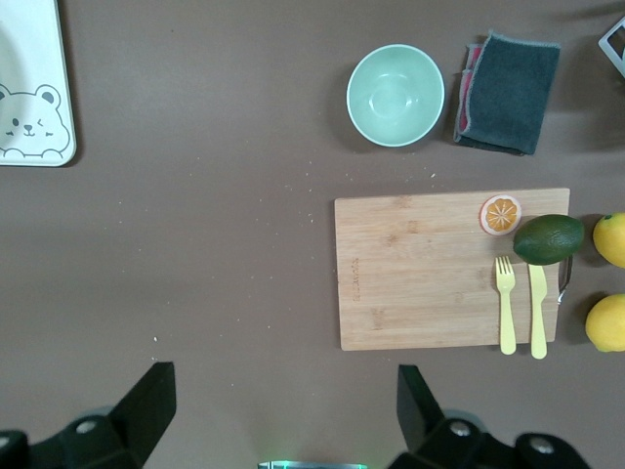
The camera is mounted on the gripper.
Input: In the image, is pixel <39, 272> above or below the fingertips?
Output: above
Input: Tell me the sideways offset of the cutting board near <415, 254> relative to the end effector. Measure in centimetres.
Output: right by 16.0 centimetres
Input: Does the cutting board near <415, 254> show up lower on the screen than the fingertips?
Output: no
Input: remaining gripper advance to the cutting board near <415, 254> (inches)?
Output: 15.2 inches
